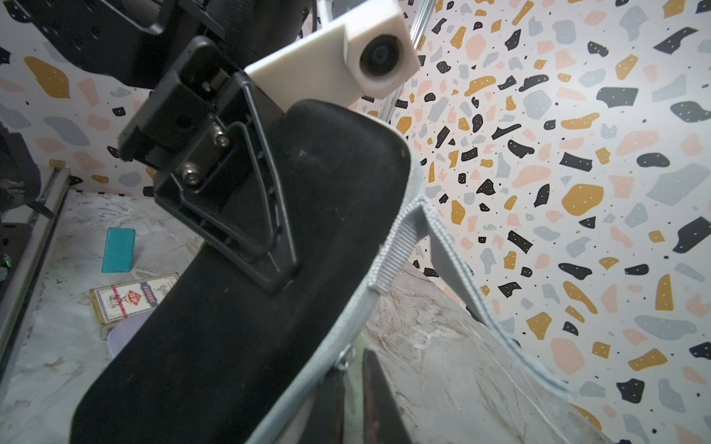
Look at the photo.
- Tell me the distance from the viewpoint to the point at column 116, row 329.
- I'd say 24.1 cm.
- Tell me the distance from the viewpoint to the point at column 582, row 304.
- I'd say 50.9 cm.
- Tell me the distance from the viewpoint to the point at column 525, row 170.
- I'd say 58.8 cm.
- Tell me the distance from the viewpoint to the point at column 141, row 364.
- I'd say 10.2 cm.
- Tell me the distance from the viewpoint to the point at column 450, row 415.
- I'd say 36.1 cm.
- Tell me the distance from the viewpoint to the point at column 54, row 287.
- I'd say 29.7 cm.
